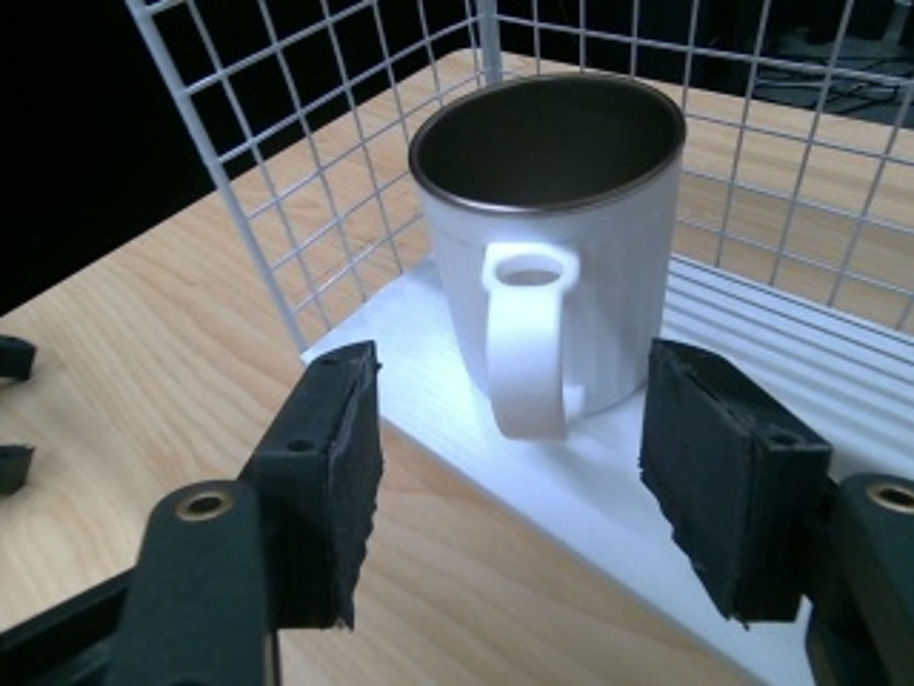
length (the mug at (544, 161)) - 12.3 cm
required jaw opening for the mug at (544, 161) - 7.5 cm
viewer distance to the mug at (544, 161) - 24.3 cm
